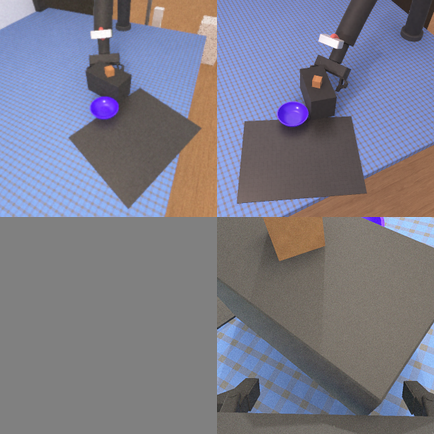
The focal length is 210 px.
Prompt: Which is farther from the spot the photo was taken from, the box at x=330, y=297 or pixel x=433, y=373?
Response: pixel x=433, y=373

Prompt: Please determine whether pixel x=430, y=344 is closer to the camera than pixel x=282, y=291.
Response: nope

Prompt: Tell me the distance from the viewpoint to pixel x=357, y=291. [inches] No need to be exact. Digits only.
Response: 4

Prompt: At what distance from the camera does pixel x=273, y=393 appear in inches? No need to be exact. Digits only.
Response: 6

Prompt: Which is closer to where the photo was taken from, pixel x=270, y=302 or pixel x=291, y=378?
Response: pixel x=270, y=302

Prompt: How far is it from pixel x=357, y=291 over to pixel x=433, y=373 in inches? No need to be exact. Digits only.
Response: 4

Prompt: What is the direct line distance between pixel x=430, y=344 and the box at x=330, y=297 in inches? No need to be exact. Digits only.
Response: 5

